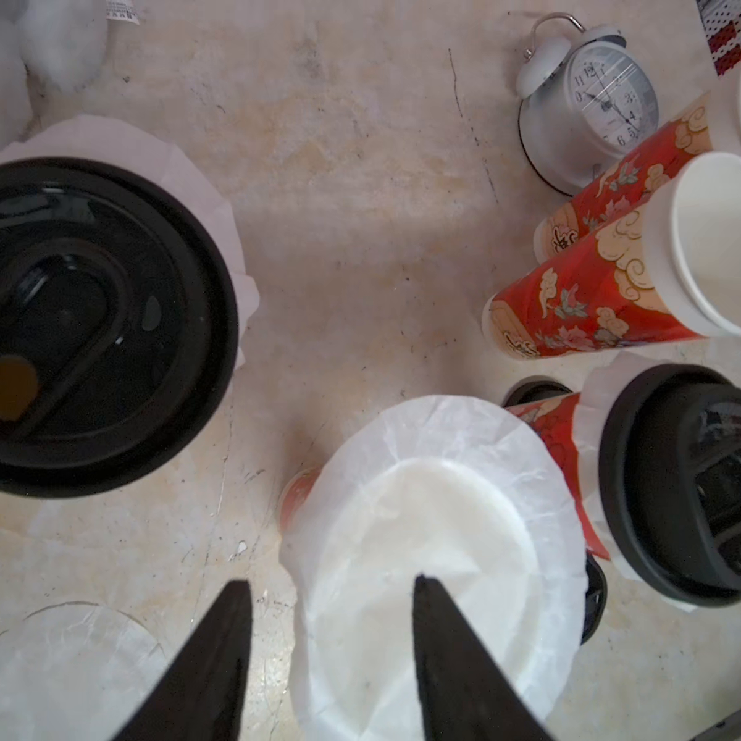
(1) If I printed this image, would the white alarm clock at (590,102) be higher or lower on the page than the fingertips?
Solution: higher
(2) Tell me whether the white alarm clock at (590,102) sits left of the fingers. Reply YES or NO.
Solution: NO
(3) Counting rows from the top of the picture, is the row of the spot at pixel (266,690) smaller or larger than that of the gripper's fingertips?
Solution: larger
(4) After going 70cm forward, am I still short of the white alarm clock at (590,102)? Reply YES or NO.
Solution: NO
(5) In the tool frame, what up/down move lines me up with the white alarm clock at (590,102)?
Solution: up: 11.6cm
